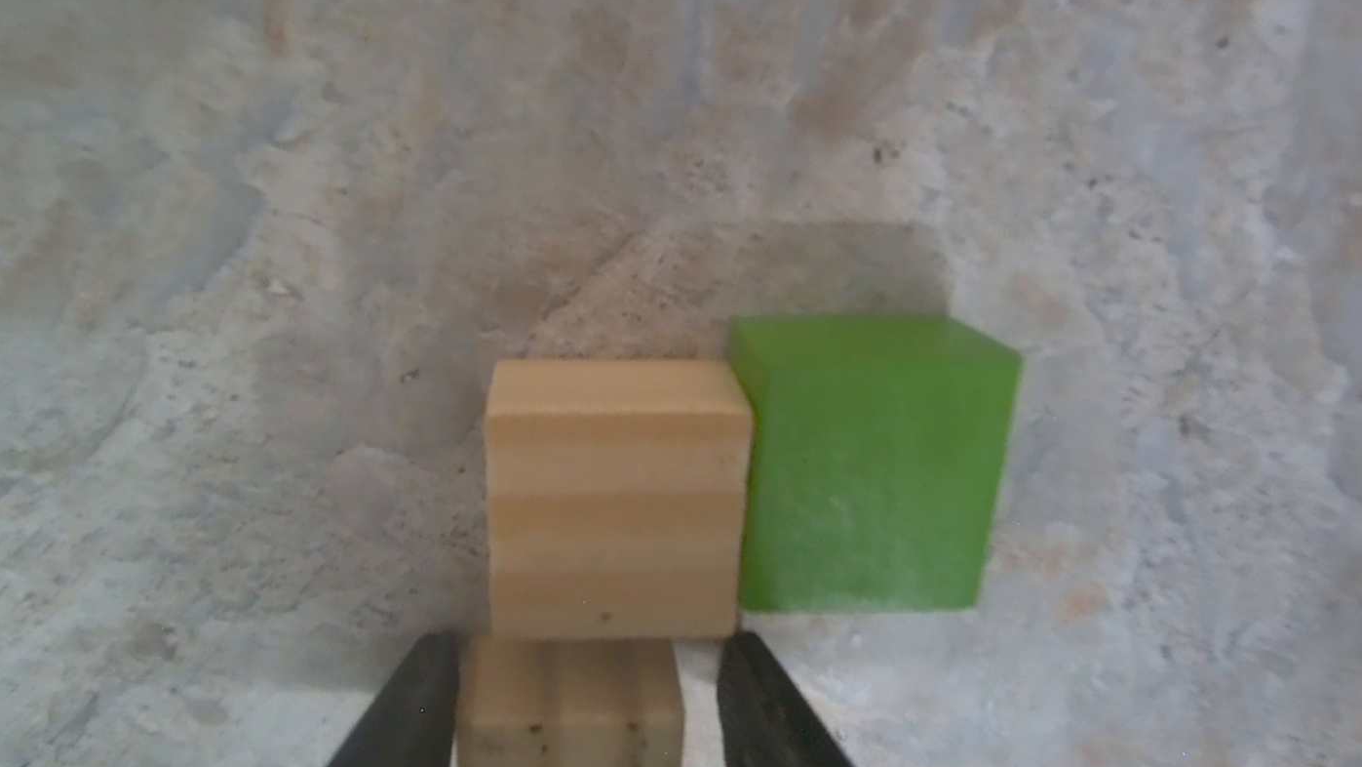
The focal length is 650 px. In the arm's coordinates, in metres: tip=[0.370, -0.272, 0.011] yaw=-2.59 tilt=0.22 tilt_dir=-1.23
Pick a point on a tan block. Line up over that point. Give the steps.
Tan block: pixel (566, 742)
Where the gripper would land: (584, 671)
Error right in the picture ~ -0.003 m
Error up in the picture ~ 0.001 m
Picture right, in the arm's axes = (cos(yaw), sin(yaw)) = (cos(-2.59), sin(-2.59)) = (-0.852, -0.524)
Picture up, in the arm's axes = (-sin(yaw), cos(yaw)) = (0.524, -0.852)
Move = error right * picture right + error up * picture up = -0.003 * (-0.852, -0.524) + 0.001 * (0.524, -0.852) = (0.003, 0.001) m
New position = tip + move = (0.370, -0.272) + (0.003, 0.001) = (0.373, -0.271) m
Distance to move = sqrt(0.003**2 + 0.001**2) = 0.003 m
Lined up before moving (within 0.02 m)? 0.003 < 0.02, so yes
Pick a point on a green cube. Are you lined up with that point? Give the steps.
Green cube: pixel (872, 468)
Where the gripper would land: (584, 671)
Error right in the picture ~ 0.032 m
Error up in the picture ~ 0.035 m
Picture right, in the arm's axes = (cos(yaw), sin(yaw)) = (cos(-2.59), sin(-2.59)) = (-0.852, -0.524)
Picture up, in the arm's axes = (-sin(yaw), cos(yaw)) = (0.524, -0.852)
Move = error right * picture right + error up * picture up = 0.032 * (-0.852, -0.524) + 0.035 * (0.524, -0.852) = (-0.009, -0.047) m
New position = tip + move = (0.370, -0.272) + (-0.009, -0.047) = (0.361, -0.319) m
Distance to move = sqrt((-0.009)**2 + (-0.047)**2) = 0.048 m
Lined up (within 0.02 m)? 0.048 >= 0.02, so no
